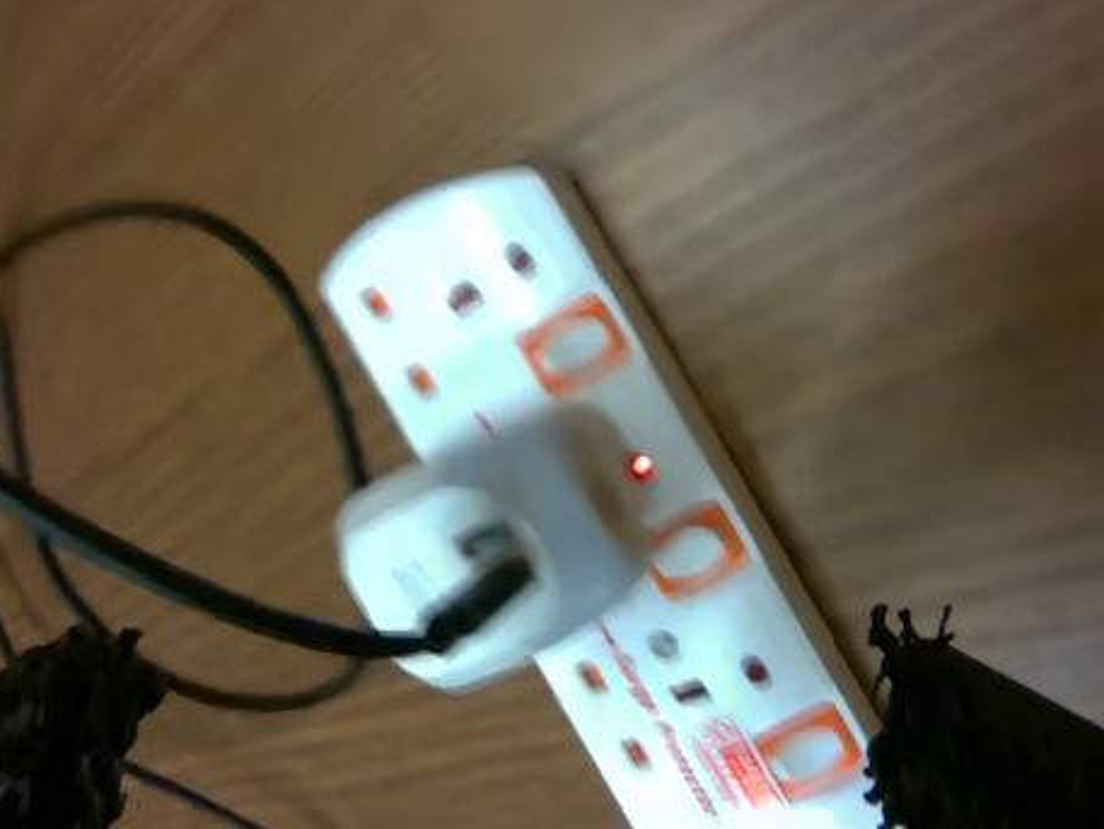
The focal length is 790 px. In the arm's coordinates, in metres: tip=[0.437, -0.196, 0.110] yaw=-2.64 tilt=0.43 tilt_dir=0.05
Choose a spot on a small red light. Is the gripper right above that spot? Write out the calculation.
Small red light: pixel (638, 465)
Going straight down, the gripper lands at: (676, 453)
Offset right in the picture: about -0.007 m
Offset up in the picture: about -0.003 m
Picture right, in the arm's axes = (cos(yaw), sin(yaw)) = (cos(-2.64), sin(-2.64)) = (-0.877, -0.481)
Picture up, in the arm's axes = (-sin(yaw), cos(yaw)) = (0.481, -0.877)
Move = offset right * picture right + offset up * picture up = -0.007 * (-0.877, -0.481) + (-0.003) * (0.481, -0.877) = (0.005, 0.006) m
Target = tip + move = (0.437, -0.196) + (0.005, 0.006) = (0.442, -0.190) m
Distance to move = sqrt(0.005^2 + 0.006^2) = 0.008 m
Lined up (within 0.02 m)? 0.008 < 0.02, so yes
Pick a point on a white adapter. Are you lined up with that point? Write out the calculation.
White adapter: pixel (527, 494)
Going straight down, the gripper lands at: (676, 453)
Offset right in the picture: about -0.021 m
Offset up in the picture: about 0.000 m
Picture right, in the arm's axes = (cos(yaw), sin(yaw)) = (cos(-2.64), sin(-2.64)) = (-0.877, -0.481)
Picture up, in the arm's axes = (-sin(yaw), cos(yaw)) = (0.481, -0.877)
Move = offset right * picture right + offset up * picture up = -0.021 * (-0.877, -0.481) + 0.000 * (0.481, -0.877) = (0.018, 0.010) m
Target = tip + move = (0.437, -0.196) + (0.018, 0.010) = (0.455, -0.186) m
Distance to move = sqrt(0.018^2 + 0.010^2) = 0.021 m
Lined up (within 0.02 m)? 0.021 >= 0.02, so no
